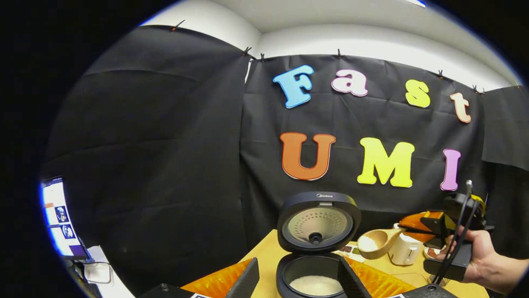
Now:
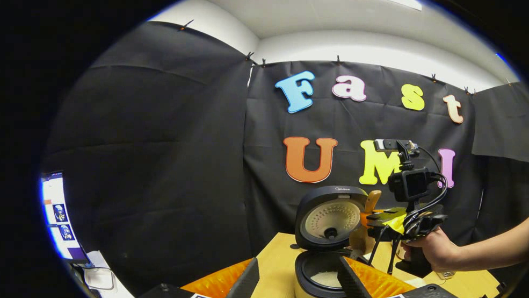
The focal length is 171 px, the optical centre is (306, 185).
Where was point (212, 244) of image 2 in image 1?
[208, 239]
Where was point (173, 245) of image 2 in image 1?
[170, 240]
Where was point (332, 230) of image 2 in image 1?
[316, 235]
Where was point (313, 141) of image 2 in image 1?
[310, 137]
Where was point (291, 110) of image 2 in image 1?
[288, 105]
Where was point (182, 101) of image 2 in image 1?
[176, 100]
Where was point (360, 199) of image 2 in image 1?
[343, 207]
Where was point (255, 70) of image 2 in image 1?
[253, 65]
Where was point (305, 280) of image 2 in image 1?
[283, 285]
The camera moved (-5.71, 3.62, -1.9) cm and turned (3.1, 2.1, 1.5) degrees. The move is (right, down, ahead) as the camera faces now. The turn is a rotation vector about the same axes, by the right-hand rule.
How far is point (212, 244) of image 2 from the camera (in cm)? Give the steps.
Same point in image 1: (208, 239)
Lens distortion: too large to triangulate
Estimated depth ≈ 78.0 cm
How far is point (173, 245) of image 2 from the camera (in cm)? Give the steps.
Same point in image 1: (170, 240)
Lens distortion: too large to triangulate
Estimated depth ≈ 57.8 cm
